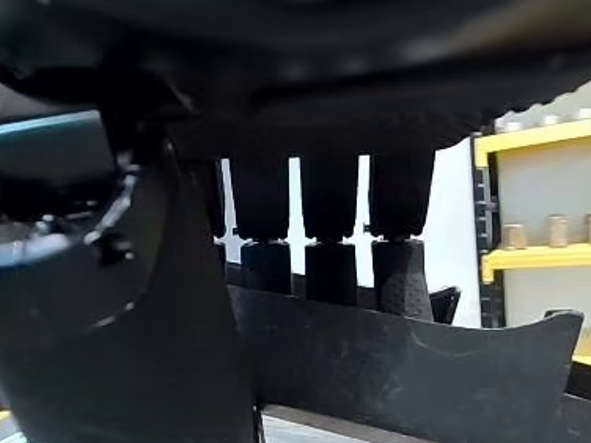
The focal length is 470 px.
**From this vantage point, how far off is the surface at (554,82) (centimetres)?**
8.9 centimetres

**From this vantage point, how far off is the surface at (522,8) (centimetres)?**
7.5 centimetres

**From this vantage point, how far off is the surface at (200,25) (centimetres)?**
7.7 centimetres

**From this vantage point, how far off is the surface at (462,46) (centimetres)?**
8.0 centimetres

**From this vantage point, how far off is the surface at (522,27) (centimetres)?**
7.8 centimetres

**From this vantage point, how far off is the surface at (200,261) (centimetres)?**
10.4 centimetres

**Camera-to-surface at (109,281) range (centimetres)?**
9.1 centimetres

**How far is the surface at (522,27) from the surface at (200,25) (centimetres)?**
4.9 centimetres

